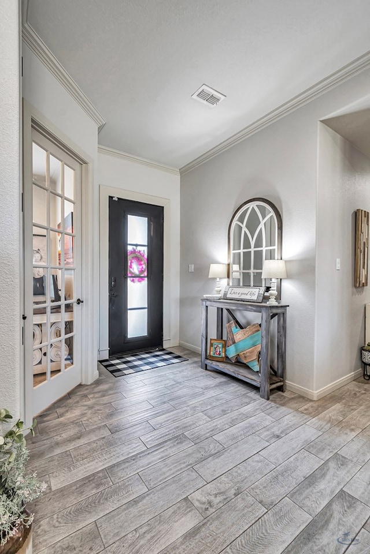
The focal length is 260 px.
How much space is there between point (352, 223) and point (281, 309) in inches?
51.8

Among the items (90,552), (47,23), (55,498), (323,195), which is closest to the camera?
(90,552)

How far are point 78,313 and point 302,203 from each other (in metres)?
2.46

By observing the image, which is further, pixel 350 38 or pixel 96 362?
pixel 96 362

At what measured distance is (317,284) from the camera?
7.94 ft

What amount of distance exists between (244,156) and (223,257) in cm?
124

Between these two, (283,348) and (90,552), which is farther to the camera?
(283,348)

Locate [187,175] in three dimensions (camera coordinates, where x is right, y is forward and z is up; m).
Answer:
(0.03, 4.10, 1.58)

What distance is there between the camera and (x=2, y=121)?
1016 millimetres

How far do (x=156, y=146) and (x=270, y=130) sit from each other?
1.45m

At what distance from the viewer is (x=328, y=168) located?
2494 millimetres

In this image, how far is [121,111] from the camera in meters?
2.75

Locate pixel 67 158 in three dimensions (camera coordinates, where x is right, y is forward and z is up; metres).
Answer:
(-1.11, 2.49, 1.12)

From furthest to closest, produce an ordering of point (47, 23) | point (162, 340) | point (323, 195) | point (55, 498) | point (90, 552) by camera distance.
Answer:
point (162, 340) > point (323, 195) > point (47, 23) > point (55, 498) > point (90, 552)

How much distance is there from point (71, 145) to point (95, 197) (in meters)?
0.56

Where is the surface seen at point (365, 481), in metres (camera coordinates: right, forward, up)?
(1.00, 1.46, -1.14)

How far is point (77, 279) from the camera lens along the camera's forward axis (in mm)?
2664

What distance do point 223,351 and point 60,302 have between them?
1.85 metres

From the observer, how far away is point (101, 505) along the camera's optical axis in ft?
4.25

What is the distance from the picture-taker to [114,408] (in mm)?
2236

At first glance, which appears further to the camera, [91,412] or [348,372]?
[348,372]

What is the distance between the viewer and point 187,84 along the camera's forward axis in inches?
93.0

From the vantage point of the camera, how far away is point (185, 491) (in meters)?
1.38
